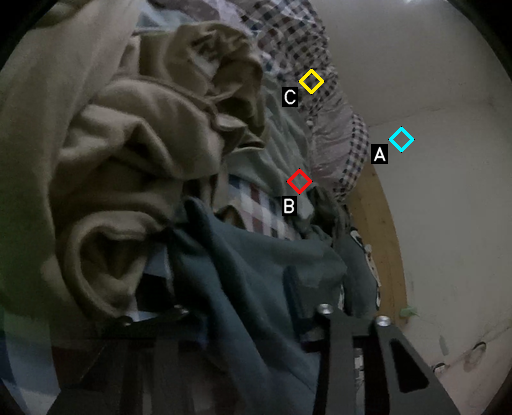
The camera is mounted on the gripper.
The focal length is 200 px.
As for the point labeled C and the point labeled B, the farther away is the point labeled C.
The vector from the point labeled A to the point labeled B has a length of one hundred forty-four centimetres.
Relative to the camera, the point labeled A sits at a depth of one hundred fourteen centimetres.
